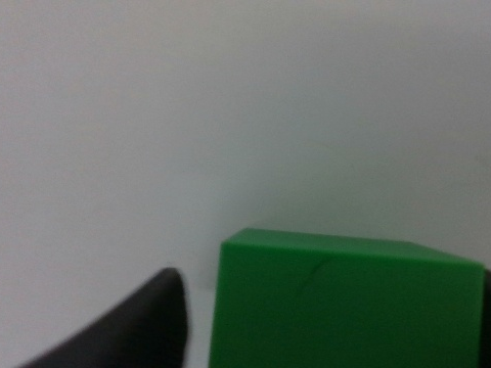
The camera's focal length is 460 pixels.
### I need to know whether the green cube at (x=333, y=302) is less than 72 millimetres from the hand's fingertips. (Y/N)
Y

